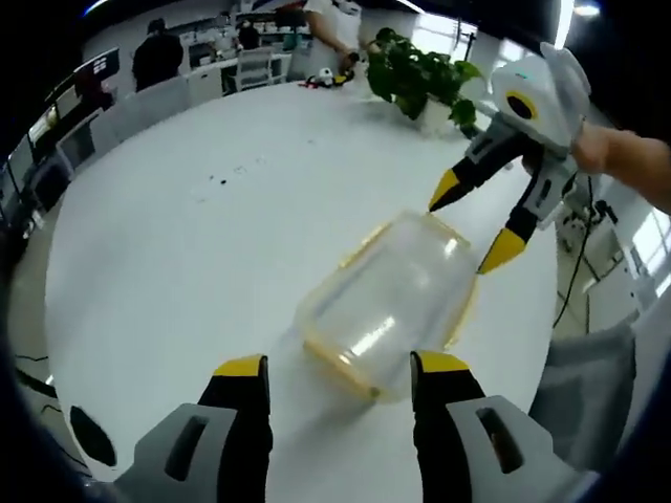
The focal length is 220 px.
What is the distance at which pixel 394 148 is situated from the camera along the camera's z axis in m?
0.465

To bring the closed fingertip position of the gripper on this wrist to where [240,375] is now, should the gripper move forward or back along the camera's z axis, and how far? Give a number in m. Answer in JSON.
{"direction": "back", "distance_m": 0.047}

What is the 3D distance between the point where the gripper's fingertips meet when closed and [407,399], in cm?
13.3

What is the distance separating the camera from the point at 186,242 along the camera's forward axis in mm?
249

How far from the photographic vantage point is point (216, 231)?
0.267 m

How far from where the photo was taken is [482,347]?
8.72 inches

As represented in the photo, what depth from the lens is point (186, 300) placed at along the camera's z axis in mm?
206

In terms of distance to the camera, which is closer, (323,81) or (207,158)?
(207,158)

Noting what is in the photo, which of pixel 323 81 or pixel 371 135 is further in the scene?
pixel 323 81

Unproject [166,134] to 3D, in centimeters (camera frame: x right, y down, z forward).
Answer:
(-51.9, -34.9, 43.5)

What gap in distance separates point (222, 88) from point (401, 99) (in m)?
2.663

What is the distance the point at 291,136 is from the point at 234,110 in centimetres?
30.6

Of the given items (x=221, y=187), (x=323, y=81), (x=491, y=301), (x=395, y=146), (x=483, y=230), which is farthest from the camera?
(x=323, y=81)

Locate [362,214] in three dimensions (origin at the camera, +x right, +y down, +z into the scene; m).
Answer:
(0.031, -0.055, 0.319)

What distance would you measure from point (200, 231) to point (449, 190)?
31.0 centimetres

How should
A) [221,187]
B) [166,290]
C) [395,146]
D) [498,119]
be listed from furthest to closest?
[395,146] > [221,187] > [166,290] > [498,119]

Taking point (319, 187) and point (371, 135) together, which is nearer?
point (319, 187)

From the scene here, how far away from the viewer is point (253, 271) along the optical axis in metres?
0.242

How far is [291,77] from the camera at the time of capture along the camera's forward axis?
1761mm

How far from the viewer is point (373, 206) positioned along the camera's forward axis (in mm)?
332

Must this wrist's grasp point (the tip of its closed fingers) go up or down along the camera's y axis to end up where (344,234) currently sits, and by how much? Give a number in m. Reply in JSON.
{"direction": "up", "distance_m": 0.074}

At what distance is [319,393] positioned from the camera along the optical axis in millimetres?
178

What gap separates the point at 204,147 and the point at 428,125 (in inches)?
22.65

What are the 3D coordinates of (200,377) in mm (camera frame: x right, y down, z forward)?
(-140, 125, 163)

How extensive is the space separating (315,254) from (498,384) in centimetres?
29.4

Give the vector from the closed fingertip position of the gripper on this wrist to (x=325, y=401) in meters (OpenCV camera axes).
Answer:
(-0.012, 0.089, 0.050)

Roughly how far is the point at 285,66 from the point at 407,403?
3.065m
